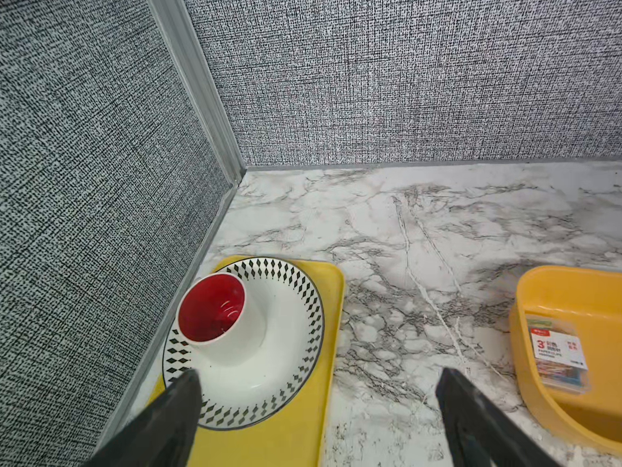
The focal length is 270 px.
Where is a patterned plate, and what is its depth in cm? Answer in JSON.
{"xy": [278, 359], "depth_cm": 33.6}
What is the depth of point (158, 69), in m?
0.450
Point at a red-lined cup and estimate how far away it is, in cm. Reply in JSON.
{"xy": [211, 312], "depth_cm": 34.1}
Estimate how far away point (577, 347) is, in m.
0.279
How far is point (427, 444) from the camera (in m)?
0.273
